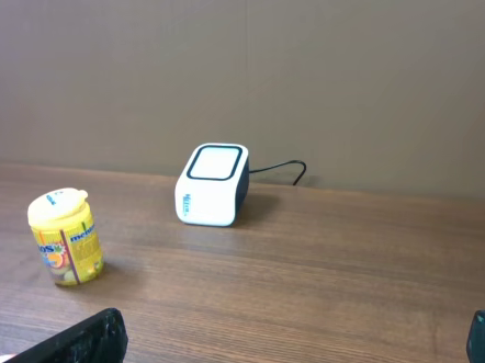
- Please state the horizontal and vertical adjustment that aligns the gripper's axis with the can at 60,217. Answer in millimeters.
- Go 244 millimeters left and 99 millimeters down.
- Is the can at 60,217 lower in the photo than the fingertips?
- No.
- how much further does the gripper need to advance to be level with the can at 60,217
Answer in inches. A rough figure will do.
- 10 inches in the pointing direction.
